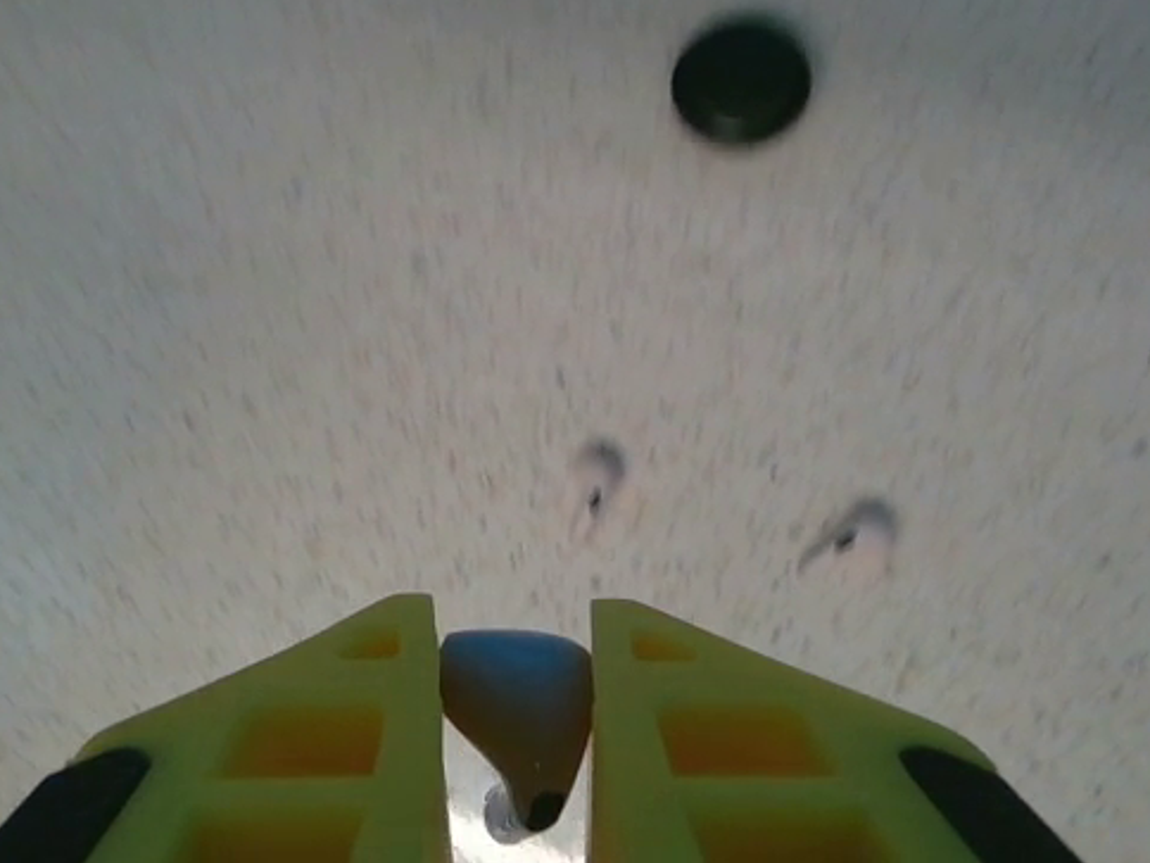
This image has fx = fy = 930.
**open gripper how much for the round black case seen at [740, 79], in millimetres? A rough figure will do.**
About 48 mm.

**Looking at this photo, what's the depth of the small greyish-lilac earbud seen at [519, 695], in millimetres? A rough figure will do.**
About 88 mm.

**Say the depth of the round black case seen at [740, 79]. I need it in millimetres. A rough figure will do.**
About 326 mm.

